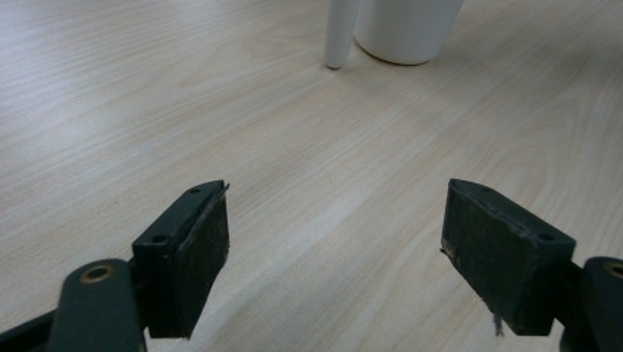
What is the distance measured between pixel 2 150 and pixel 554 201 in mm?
283

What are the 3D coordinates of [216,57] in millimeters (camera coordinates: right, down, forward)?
(-67, -83, 223)

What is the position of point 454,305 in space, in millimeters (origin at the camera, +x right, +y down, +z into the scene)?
(58, 53, 129)

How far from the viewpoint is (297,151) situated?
0.174m

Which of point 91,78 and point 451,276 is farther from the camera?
point 91,78

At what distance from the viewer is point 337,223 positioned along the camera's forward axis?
0.485 feet

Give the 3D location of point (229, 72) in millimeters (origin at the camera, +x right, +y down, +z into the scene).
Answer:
(-55, -70, 213)

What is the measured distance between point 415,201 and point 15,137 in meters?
0.205

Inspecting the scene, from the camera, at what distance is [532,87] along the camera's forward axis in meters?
0.240

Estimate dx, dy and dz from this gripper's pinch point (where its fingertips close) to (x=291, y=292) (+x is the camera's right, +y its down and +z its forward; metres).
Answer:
(-0.018, 0.039, 0.012)

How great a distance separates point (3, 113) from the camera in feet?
0.557

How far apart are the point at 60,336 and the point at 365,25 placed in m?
0.232

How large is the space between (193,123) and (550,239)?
0.553 feet

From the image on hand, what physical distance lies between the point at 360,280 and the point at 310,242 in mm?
26

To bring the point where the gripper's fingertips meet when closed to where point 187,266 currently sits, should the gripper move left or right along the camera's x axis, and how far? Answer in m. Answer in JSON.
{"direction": "left", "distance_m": 0.037}

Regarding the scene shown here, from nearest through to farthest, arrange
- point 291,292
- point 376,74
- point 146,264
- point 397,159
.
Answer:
point 146,264
point 291,292
point 397,159
point 376,74

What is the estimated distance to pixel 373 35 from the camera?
225 millimetres

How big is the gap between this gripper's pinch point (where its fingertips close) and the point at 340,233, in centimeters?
3.6

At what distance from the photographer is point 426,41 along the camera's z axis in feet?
0.751

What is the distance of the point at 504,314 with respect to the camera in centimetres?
7.2

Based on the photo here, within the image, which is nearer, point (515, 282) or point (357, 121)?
point (515, 282)

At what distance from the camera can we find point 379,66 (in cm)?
23.6

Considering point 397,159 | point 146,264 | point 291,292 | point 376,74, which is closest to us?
point 146,264

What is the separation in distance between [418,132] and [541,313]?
0.457ft

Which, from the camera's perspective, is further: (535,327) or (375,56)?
(375,56)

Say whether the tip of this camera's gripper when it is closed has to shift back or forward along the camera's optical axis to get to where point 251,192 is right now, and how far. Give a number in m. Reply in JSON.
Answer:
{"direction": "forward", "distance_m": 0.040}

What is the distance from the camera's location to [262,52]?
0.764 feet
